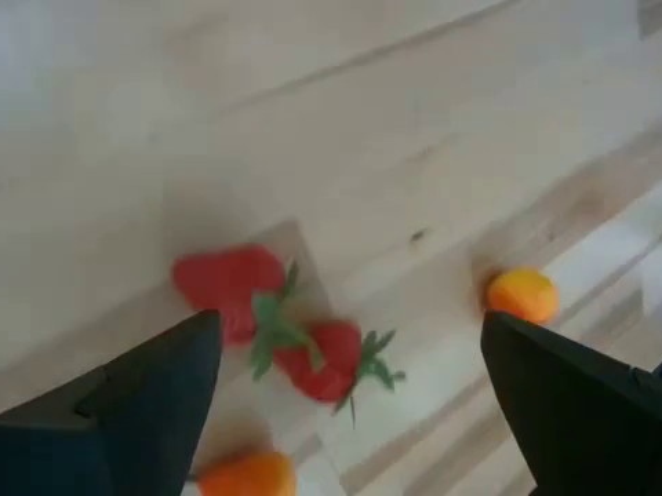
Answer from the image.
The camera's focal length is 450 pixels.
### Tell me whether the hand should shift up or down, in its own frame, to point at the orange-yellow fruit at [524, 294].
down

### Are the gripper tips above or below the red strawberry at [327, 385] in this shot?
Above

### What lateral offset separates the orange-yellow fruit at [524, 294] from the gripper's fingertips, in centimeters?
right: 8.3

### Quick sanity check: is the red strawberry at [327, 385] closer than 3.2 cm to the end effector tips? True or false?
False

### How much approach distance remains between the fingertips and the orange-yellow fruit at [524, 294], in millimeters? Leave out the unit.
89

